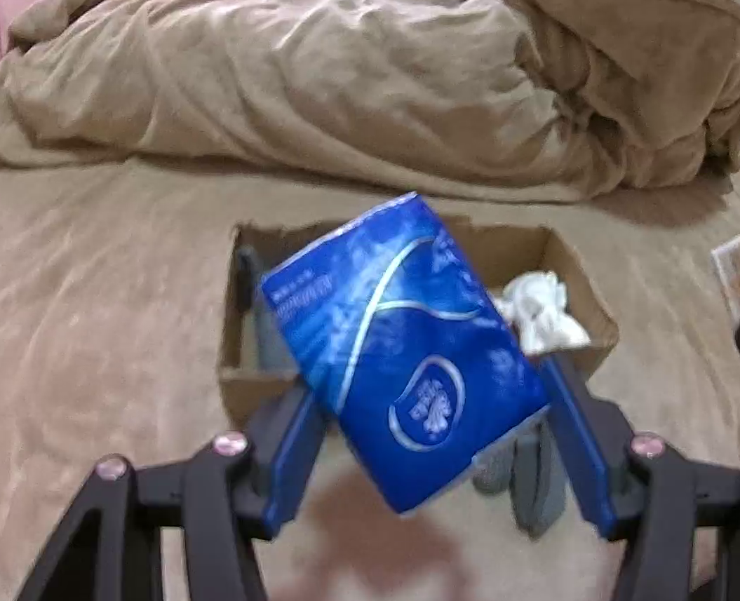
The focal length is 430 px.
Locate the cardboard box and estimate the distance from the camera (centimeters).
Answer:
(587, 293), 28.7 centimeters

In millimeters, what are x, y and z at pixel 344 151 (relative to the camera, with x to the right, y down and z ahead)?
(-29, -156, 437)

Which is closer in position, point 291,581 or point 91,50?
point 291,581

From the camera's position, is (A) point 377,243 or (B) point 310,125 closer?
(A) point 377,243

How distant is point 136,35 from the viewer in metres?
0.387

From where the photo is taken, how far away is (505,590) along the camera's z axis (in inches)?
8.30

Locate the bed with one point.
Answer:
[54, 307]

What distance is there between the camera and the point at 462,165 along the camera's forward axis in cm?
44.9

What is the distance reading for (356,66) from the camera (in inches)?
15.85

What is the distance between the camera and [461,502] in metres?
0.246

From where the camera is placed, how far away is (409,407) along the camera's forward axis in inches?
3.87

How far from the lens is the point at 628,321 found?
0.357 metres

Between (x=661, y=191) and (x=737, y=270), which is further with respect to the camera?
(x=661, y=191)

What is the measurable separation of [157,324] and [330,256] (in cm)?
25.8

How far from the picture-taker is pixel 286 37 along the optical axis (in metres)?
0.404

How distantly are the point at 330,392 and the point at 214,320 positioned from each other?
9.78 inches

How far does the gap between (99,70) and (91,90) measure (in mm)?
27

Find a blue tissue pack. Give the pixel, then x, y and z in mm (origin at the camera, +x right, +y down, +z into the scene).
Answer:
(401, 349), at (7, 12, 102)

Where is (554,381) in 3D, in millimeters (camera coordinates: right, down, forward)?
(45, 21, 98)

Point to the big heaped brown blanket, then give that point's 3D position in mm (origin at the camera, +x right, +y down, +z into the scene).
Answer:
[370, 62], at (-7, -247, 403)

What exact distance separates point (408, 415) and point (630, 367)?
1.019 ft
